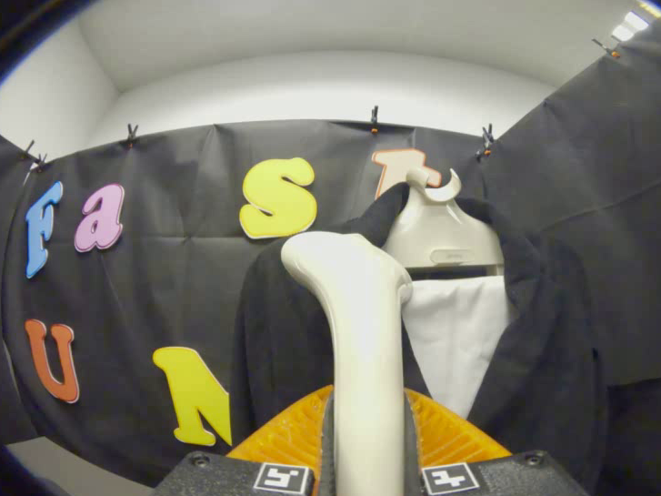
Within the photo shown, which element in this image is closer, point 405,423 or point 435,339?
point 405,423

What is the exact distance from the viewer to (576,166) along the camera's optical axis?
0.44m

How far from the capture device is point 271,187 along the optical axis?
28.82 inches

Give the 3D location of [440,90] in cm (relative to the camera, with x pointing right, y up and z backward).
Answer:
(54.3, 99.5, -127.8)

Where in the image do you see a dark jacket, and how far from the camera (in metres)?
(556, 349), 0.216 metres

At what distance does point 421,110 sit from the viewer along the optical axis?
1.19 m

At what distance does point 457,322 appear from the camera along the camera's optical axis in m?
0.24

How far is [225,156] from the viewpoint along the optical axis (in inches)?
29.97

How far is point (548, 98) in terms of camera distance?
1.616ft

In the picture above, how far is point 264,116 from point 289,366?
1.20m

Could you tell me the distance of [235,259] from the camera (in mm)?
668

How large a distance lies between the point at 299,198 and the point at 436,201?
464 mm

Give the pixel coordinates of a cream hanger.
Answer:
(441, 235)

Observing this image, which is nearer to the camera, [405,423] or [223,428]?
[405,423]

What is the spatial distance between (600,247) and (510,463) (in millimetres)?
576

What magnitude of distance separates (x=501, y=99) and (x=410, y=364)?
1.80 m

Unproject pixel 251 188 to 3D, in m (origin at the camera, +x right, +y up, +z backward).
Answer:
(-0.207, 0.176, -0.726)

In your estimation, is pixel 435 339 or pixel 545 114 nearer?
pixel 435 339

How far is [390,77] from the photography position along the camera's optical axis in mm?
1294
